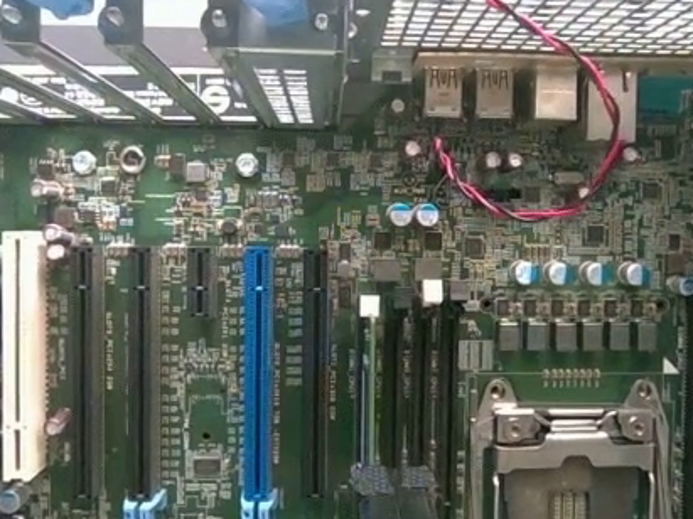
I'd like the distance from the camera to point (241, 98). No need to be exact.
~20 cm
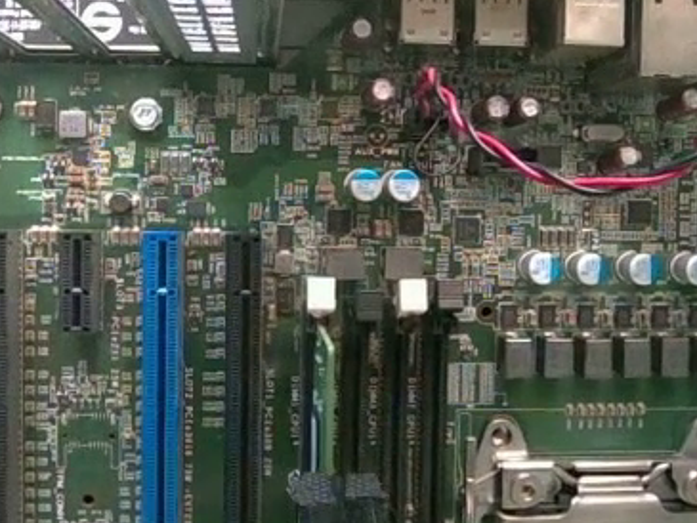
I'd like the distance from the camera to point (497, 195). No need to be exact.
~20 cm
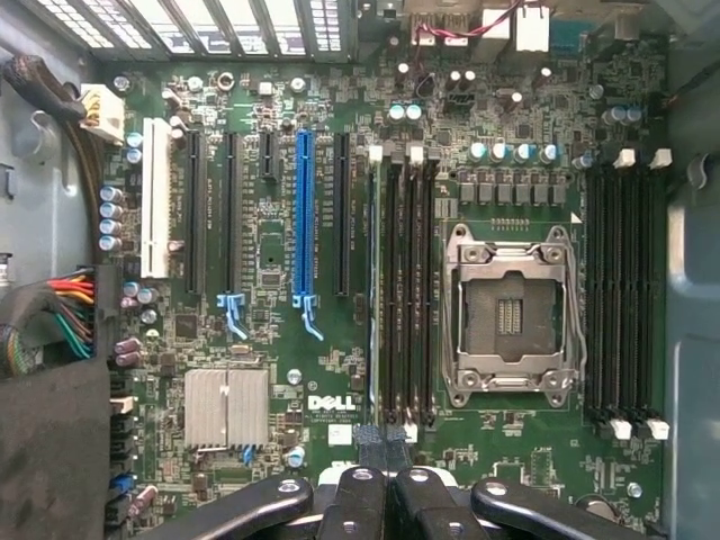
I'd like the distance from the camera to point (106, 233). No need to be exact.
~24 cm
